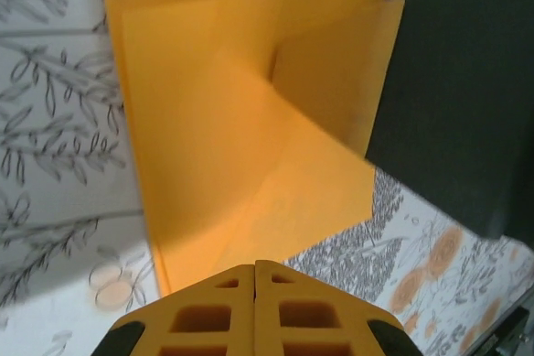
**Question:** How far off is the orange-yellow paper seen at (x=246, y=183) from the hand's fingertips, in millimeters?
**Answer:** roughly 33 millimetres

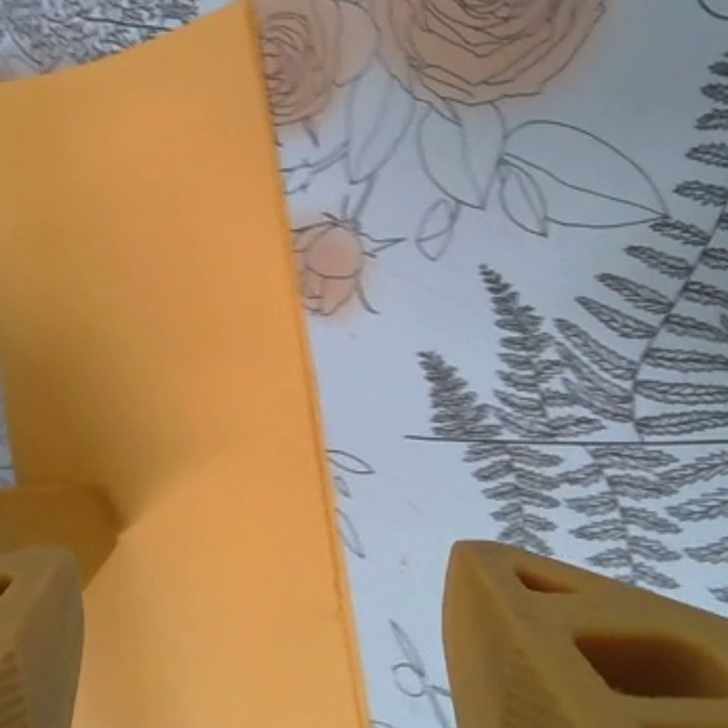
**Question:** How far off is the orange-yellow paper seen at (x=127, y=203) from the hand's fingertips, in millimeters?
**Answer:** roughly 110 millimetres

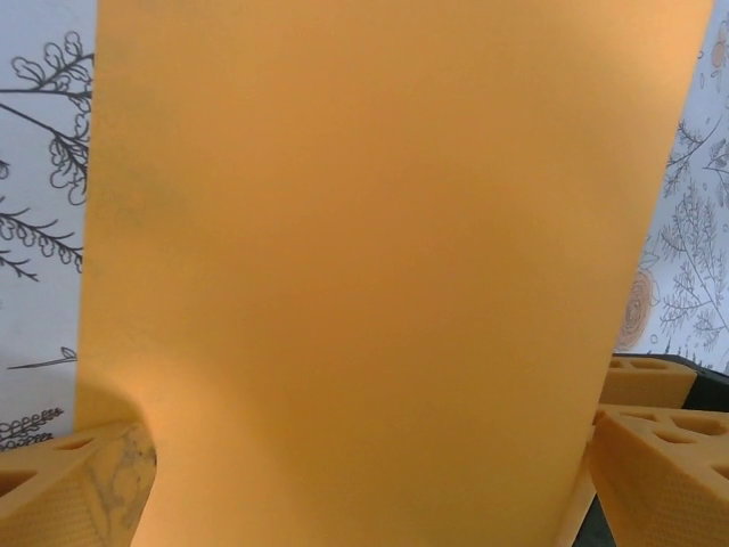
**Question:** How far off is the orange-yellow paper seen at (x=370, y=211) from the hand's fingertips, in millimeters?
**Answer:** roughly 50 millimetres

